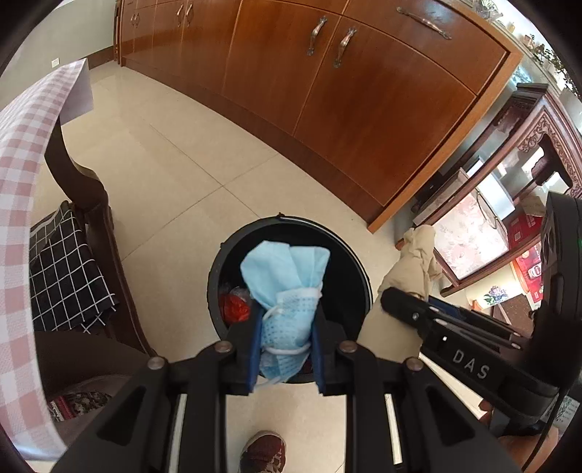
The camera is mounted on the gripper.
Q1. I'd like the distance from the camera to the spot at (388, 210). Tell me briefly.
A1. About 62.8 centimetres.

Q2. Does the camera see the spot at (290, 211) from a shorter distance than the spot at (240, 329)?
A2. no

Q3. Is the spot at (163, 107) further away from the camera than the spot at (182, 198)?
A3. yes

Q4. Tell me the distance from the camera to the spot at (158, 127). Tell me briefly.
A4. Roughly 71.7 centimetres.

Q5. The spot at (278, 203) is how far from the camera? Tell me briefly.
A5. 67.5 centimetres.

